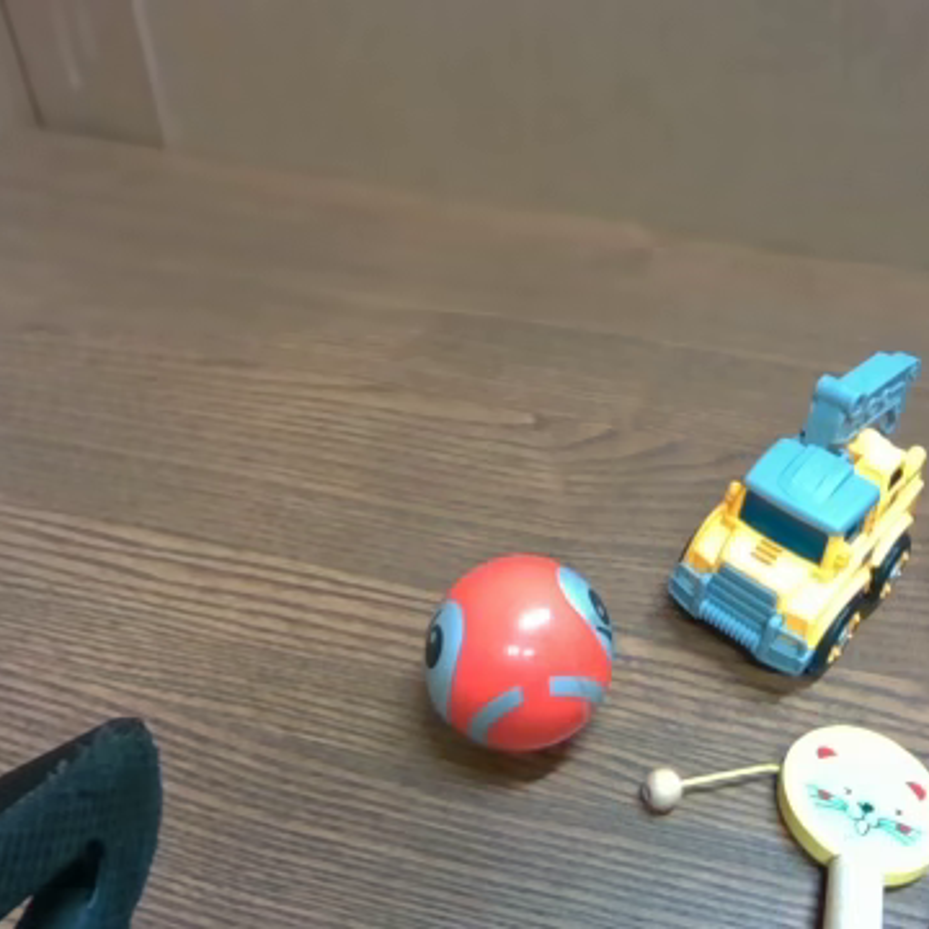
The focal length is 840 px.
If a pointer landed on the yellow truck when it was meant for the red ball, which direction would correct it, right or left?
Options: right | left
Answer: left
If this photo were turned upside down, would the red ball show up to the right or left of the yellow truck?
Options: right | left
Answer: right
